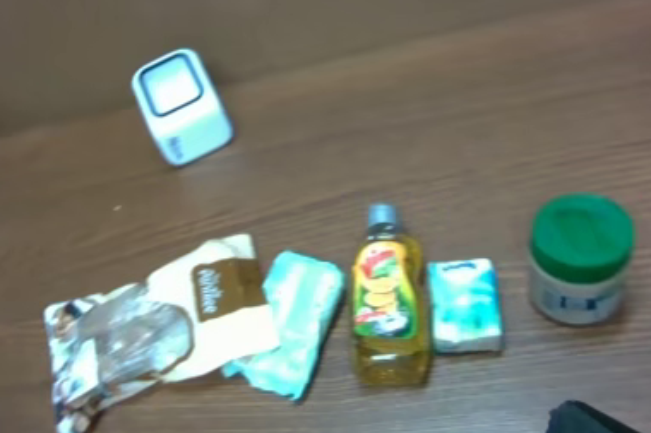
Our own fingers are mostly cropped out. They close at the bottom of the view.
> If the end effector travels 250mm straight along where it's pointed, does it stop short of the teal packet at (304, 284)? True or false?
True.
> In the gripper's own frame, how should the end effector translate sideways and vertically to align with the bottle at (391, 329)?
83mm right; 181mm down.
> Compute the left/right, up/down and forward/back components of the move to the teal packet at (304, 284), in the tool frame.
18mm right; 185mm down; 359mm forward.
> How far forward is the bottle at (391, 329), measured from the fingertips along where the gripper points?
Approximately 286mm.
